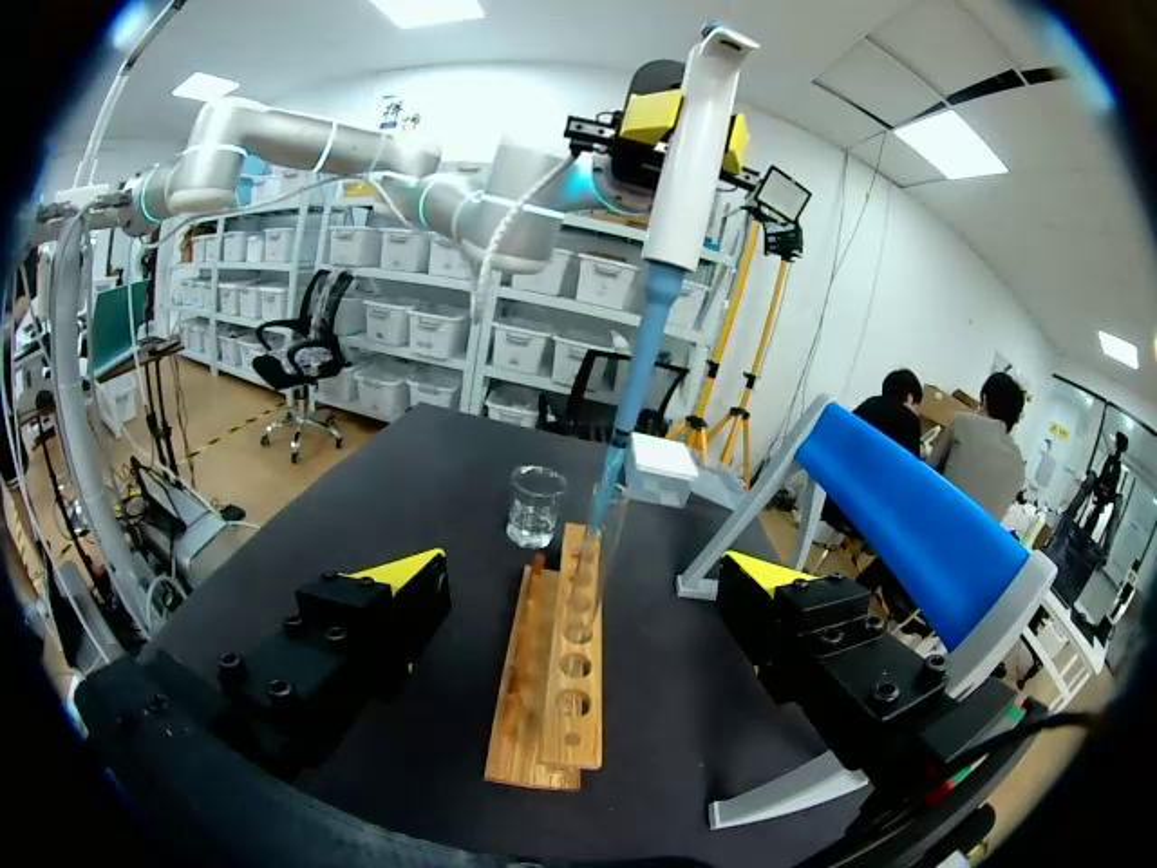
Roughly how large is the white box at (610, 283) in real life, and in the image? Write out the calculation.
Actual span ~ 25.2 cm
Opposite edges: (579, 276), (630, 288)
Apparent span = sqrt((630 - 579)**2 + (288 - 276)**2) = 52 px
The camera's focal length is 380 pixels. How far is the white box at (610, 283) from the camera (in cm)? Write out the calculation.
Distance = focal length * actual span / apparent span = 380 * 25.2 / 52 = 184.2 cm
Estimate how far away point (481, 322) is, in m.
1.828
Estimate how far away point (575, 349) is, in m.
1.808
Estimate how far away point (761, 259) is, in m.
2.073
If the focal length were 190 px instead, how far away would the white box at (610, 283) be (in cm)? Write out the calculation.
Distance = focal length * actual span / apparent span = 190 * 25.2 / 52 = 92.1 cm
